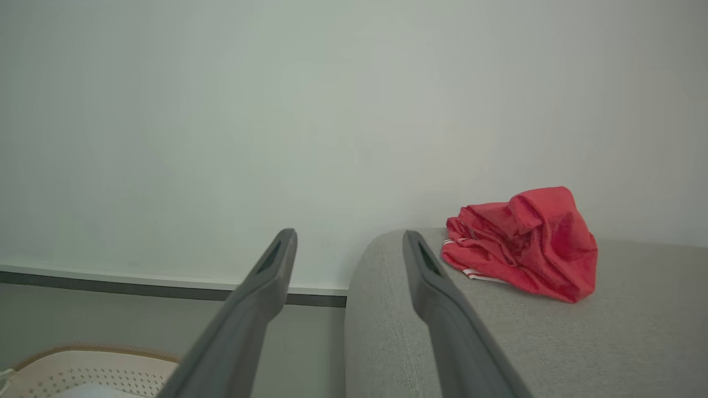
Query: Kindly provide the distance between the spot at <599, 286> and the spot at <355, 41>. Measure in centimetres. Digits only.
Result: 54.1
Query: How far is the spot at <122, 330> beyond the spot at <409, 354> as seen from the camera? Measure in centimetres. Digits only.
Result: 33.2
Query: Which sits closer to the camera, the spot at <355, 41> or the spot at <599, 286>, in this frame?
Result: spot at <599, 286>
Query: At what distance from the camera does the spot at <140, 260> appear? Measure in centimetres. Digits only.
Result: 66.8
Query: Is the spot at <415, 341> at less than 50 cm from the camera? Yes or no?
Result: yes
